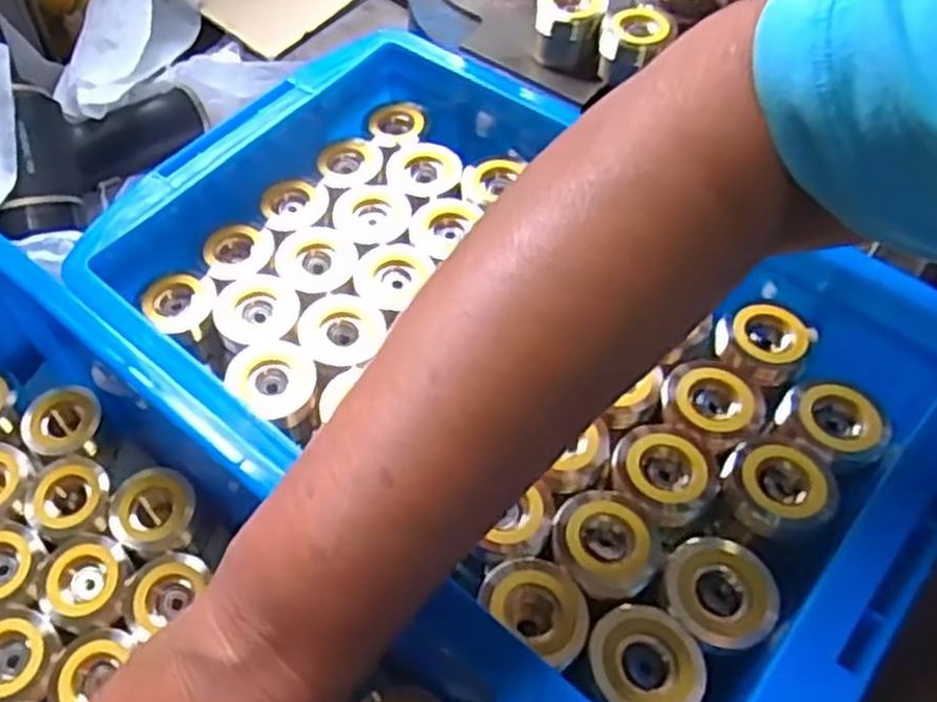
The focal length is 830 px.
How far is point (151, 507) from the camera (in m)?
0.380
